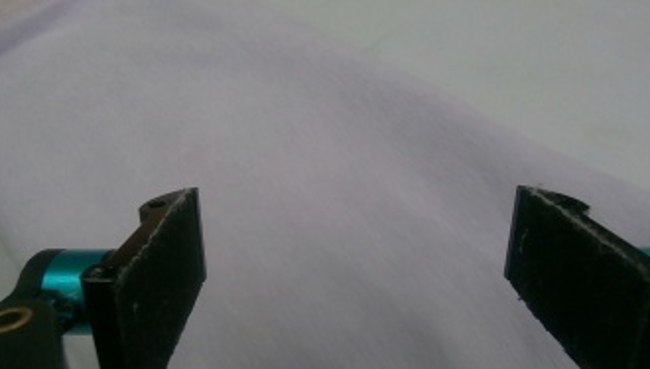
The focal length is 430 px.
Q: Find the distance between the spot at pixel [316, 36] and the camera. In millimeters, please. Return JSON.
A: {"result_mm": 273}
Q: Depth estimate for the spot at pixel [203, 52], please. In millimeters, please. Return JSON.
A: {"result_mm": 268}
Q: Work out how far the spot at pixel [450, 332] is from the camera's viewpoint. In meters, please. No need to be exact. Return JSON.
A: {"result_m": 0.15}
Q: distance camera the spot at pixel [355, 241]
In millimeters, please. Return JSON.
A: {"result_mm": 176}
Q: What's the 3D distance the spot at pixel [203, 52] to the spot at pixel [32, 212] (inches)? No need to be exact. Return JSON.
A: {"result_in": 5}
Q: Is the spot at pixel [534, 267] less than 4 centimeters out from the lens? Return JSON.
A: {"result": false}
